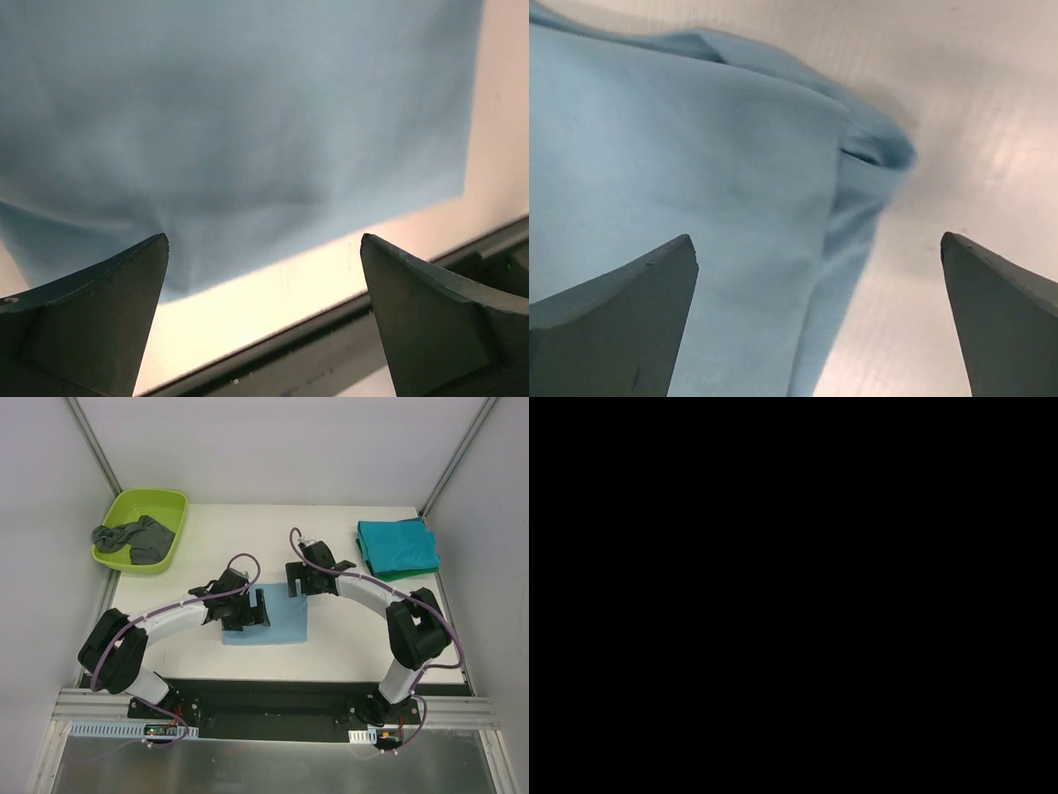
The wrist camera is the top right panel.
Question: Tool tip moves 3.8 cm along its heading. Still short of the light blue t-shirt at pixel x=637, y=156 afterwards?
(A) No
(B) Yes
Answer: B

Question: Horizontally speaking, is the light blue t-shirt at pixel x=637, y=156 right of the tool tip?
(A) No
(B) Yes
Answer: A

